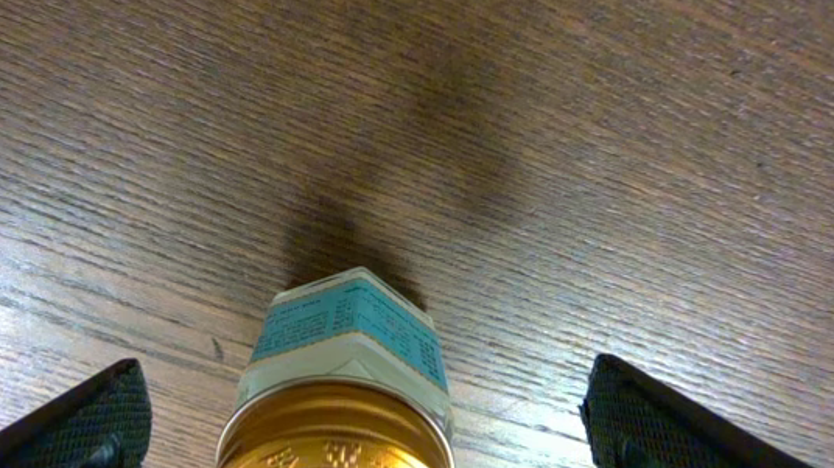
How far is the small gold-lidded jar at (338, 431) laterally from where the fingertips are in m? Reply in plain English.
Around 0.004 m left.
